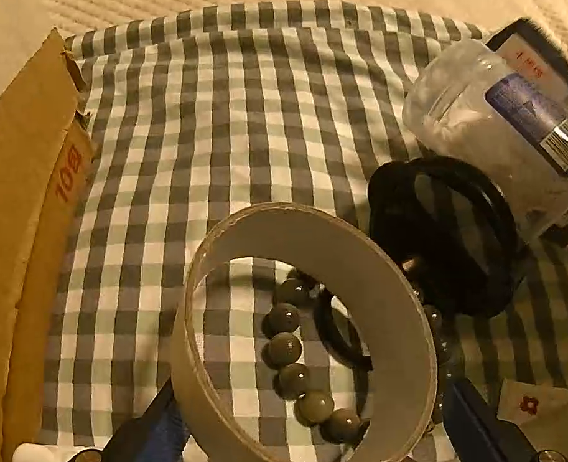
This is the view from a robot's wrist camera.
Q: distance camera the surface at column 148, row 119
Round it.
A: Looks like 20 cm.
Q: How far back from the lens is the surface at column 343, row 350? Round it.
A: 13 cm, roughly.
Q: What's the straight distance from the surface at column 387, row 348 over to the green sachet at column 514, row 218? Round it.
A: No green sachet in view, so I can't say.
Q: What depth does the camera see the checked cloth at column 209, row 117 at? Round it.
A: The depth is 19 cm.
